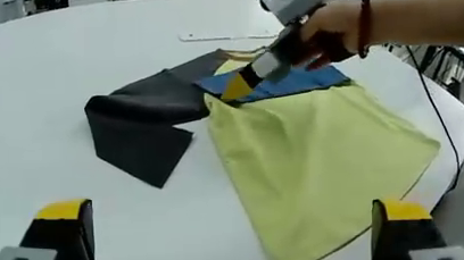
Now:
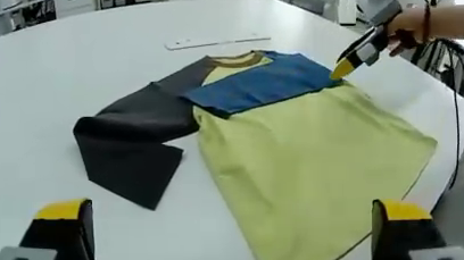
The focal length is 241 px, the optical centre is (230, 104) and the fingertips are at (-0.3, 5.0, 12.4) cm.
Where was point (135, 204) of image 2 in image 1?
[143, 182]
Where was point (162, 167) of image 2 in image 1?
[171, 148]
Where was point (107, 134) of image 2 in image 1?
[118, 113]
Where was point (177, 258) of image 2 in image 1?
[182, 237]
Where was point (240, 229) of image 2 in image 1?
[246, 212]
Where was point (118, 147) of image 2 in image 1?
[129, 126]
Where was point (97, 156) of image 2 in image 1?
[107, 133]
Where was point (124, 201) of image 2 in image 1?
[132, 179]
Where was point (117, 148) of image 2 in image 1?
[128, 127]
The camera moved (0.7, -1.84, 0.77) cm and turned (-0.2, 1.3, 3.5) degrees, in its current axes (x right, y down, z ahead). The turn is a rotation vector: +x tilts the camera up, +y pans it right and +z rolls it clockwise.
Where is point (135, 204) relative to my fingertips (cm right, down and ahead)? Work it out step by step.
Same point in image 1: (143, 182)
Lens distortion: too large to triangulate
Depth: about 22.1 cm
Right of the camera: about -9.8 cm
Down from the camera: about 10.5 cm
From the fingertips = (right, down, depth) - fingertips = (-9.8, 10.5, 22.1) - (-0.3, 5.0, 12.4) = (-9.5, 5.5, 9.7) cm
Between the fingers? no
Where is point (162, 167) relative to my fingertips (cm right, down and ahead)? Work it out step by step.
Same point in image 1: (171, 148)
Lens distortion: too large to triangulate
Depth: about 26.4 cm
Right of the camera: about -7.9 cm
Down from the camera: about 7.3 cm
From the fingertips = (right, down, depth) - fingertips = (-7.9, 7.3, 26.4) - (-0.3, 5.0, 12.4) = (-7.6, 2.3, 14.0) cm
Between the fingers? no
